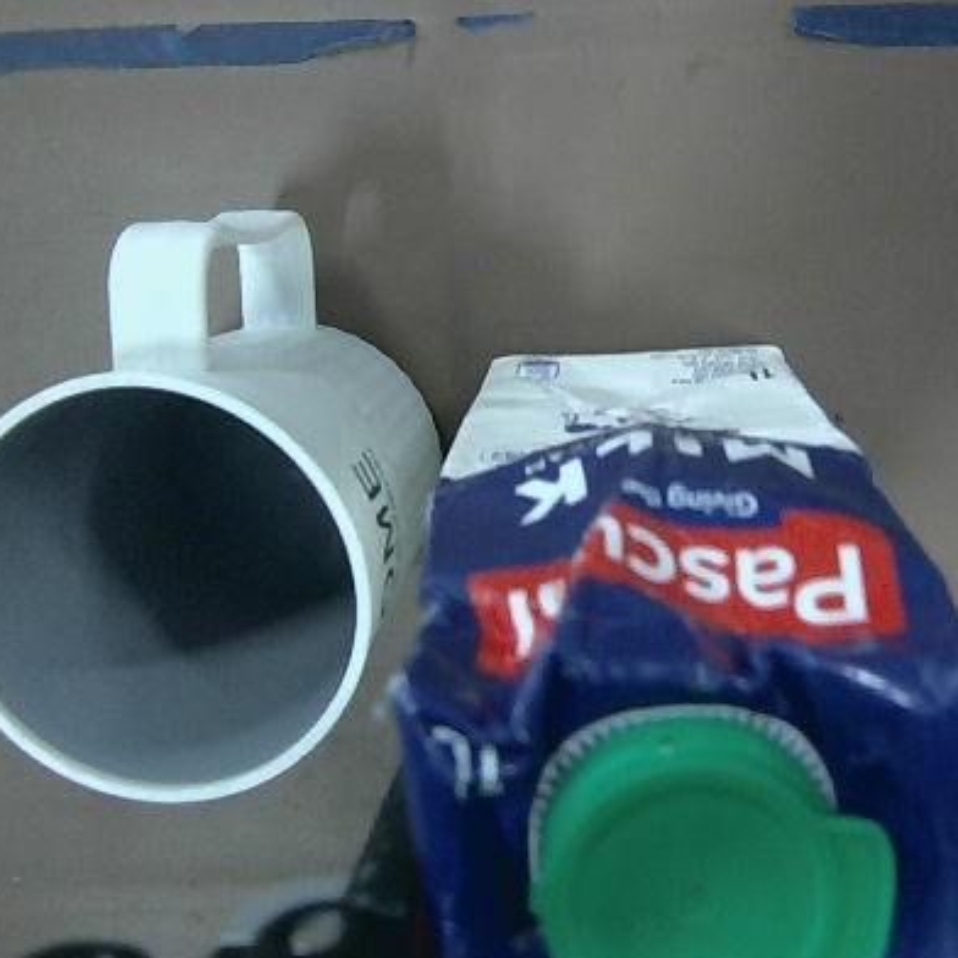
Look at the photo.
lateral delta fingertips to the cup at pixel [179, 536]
left: 12.6 centimeters
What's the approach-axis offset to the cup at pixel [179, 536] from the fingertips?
approximately 13.3 centimeters
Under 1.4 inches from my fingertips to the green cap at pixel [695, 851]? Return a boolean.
false
